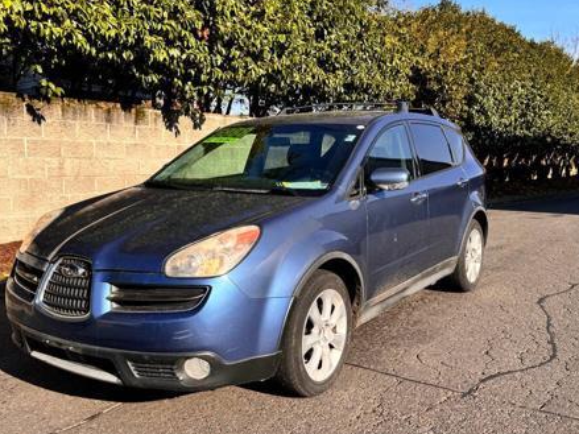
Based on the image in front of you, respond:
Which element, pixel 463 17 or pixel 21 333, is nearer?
pixel 21 333

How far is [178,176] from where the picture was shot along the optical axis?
15.1 ft

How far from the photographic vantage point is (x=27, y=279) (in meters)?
3.54

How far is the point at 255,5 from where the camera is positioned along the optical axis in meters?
9.03

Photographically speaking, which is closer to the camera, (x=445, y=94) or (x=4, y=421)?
(x=4, y=421)

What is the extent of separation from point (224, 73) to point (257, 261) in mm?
6278

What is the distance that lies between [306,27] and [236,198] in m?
6.76

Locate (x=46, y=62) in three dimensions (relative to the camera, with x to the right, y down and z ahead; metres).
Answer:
(-2.93, -1.87, 7.49)

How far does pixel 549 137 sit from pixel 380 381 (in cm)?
2021

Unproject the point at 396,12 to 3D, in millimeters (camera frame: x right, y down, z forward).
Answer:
(2642, -5054, 15267)

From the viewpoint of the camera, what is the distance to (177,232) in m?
3.27

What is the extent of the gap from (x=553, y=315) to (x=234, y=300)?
342cm

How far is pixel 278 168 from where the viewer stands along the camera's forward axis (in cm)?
425

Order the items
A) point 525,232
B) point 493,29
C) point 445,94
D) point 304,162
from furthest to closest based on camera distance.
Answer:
point 493,29, point 445,94, point 525,232, point 304,162

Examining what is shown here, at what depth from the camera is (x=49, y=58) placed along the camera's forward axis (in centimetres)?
744

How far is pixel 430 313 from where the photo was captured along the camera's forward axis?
5277 millimetres

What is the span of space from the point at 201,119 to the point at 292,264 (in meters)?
6.94

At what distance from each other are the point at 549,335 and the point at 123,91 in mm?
6886

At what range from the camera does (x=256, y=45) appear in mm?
8857

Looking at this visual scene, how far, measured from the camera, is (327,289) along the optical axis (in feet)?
11.7

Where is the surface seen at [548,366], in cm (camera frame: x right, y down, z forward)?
(172, 99, 409)

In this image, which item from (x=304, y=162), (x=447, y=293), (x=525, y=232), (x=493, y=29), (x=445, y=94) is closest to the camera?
(x=304, y=162)

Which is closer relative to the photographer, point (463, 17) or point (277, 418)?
point (277, 418)
